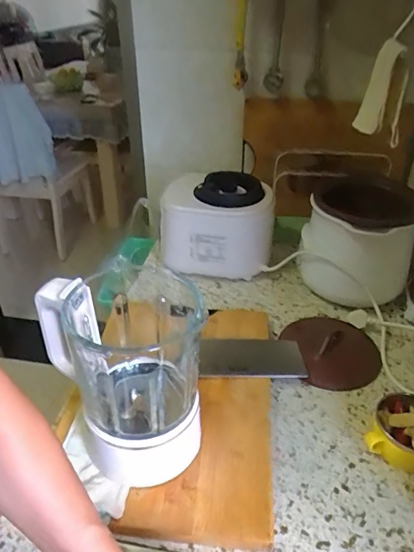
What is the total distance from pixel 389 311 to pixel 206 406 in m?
0.433

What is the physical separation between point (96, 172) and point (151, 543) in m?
2.319

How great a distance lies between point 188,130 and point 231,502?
2.742 ft

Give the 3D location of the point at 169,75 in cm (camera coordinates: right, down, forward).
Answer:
(-8.7, -46.6, 99.7)

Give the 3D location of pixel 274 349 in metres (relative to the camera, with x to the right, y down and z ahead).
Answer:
(0.112, 0.121, 0.709)

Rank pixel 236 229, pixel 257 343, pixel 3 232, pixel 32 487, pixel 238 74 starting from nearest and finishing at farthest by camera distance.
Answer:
pixel 32 487, pixel 257 343, pixel 236 229, pixel 238 74, pixel 3 232

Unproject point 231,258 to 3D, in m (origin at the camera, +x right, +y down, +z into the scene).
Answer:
(0.050, -0.035, 0.866)

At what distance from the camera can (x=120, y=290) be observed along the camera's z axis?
0.838 m

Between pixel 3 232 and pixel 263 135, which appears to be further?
pixel 3 232

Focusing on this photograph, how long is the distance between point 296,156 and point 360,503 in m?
0.715

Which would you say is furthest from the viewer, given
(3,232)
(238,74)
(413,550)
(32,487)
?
(3,232)

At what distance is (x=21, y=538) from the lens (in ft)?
1.614

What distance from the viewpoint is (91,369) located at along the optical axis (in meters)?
0.472

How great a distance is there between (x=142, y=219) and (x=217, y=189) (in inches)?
14.25

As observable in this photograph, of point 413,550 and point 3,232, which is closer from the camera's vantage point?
point 413,550

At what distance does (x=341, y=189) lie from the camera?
93.7cm

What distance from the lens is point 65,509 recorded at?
1.141 feet

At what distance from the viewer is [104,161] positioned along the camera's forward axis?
8.176 ft

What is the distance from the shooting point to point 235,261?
2.852 feet

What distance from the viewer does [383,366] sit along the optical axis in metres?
0.709

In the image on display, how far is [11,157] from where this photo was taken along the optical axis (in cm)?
201.9

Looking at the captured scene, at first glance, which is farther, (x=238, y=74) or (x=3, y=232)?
(x=3, y=232)

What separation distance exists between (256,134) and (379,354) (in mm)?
568
